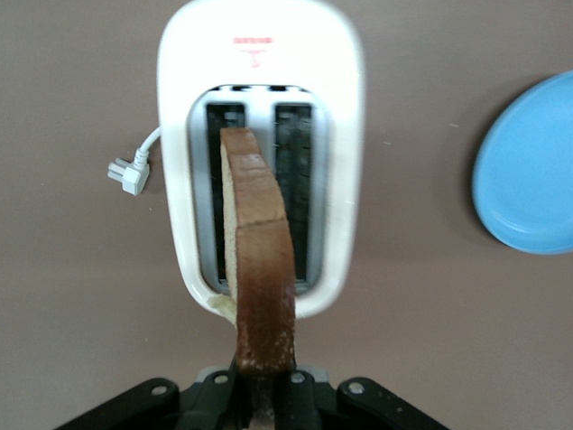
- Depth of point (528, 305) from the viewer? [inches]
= 17.9
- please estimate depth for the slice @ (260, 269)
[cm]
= 11.9
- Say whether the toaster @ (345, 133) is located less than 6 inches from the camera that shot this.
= Nope
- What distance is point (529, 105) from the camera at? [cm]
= 35.0
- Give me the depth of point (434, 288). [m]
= 0.446
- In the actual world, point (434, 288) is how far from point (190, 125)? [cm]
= 37.2
